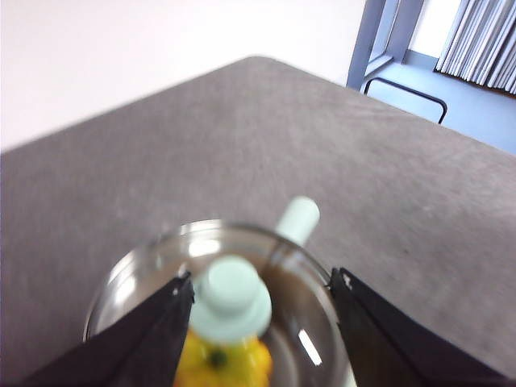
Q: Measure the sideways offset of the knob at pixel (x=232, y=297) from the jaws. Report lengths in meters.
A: Left: 0.017 m
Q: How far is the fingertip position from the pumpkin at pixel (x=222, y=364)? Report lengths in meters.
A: 0.141 m
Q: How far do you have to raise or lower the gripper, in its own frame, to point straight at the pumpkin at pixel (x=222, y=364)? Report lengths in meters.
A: Down: 0.114 m
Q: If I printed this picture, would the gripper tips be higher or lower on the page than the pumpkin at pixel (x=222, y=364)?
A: Higher
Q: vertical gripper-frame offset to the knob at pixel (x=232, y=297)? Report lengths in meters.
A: Down: 0.047 m
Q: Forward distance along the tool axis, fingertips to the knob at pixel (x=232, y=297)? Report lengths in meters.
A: 0.056 m
